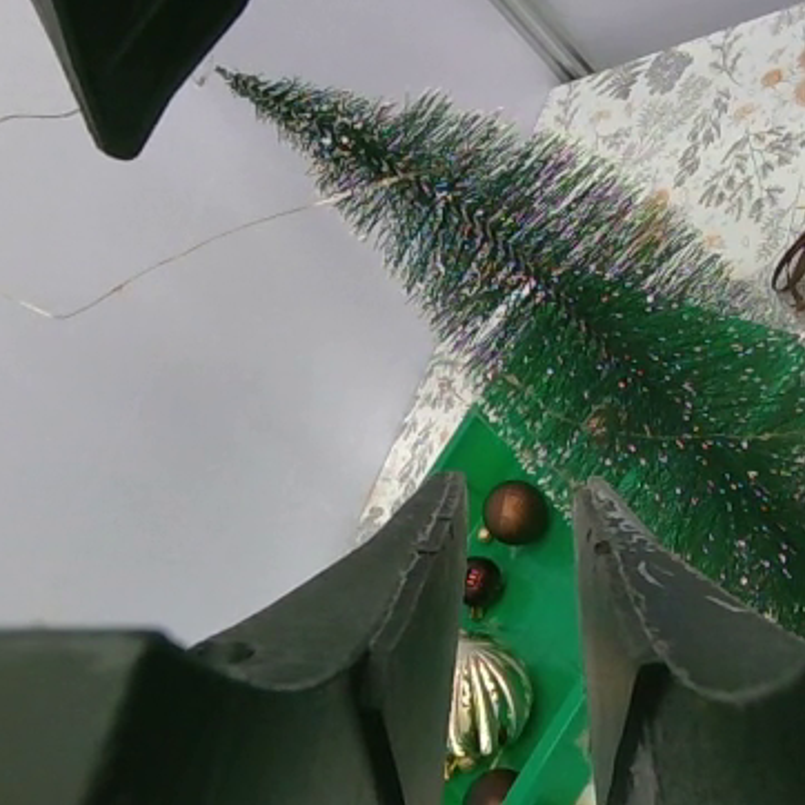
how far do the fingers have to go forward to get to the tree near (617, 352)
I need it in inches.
4.1 inches

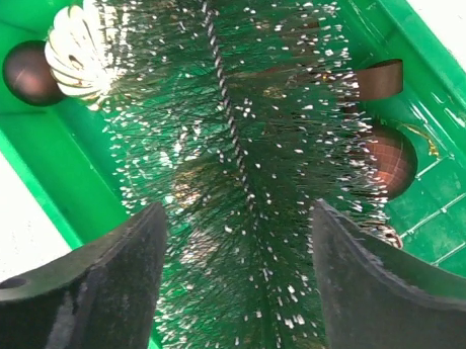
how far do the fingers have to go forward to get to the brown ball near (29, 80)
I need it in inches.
5.4 inches

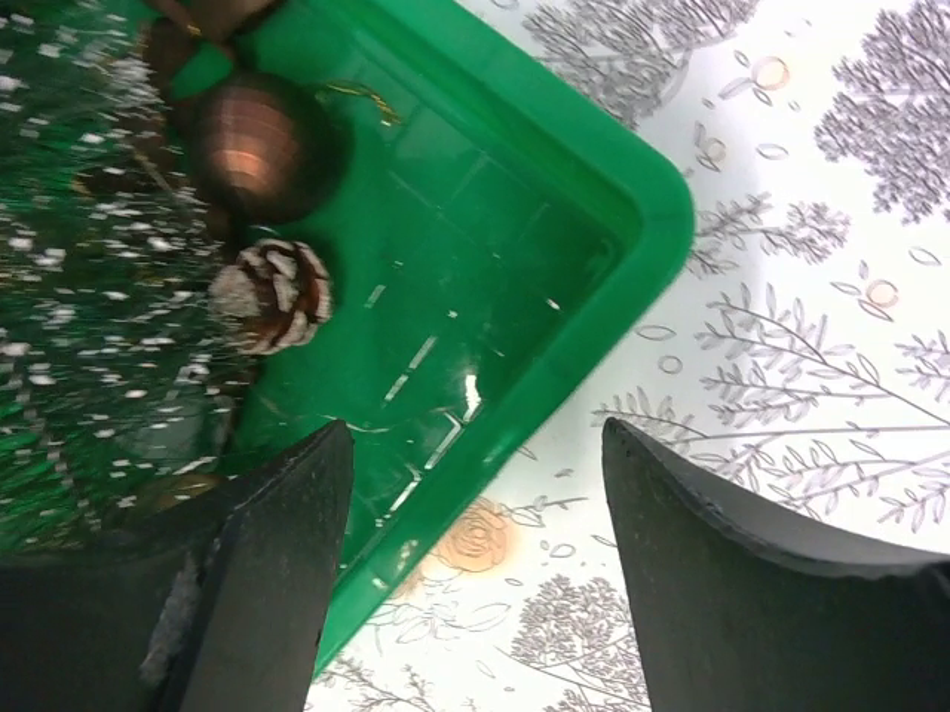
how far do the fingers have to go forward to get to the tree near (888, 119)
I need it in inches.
2.9 inches

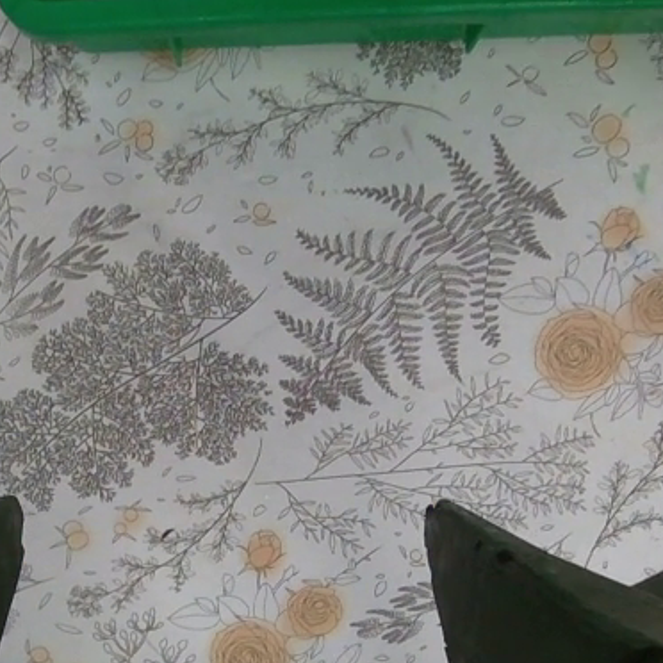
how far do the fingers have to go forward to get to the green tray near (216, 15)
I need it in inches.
7.6 inches

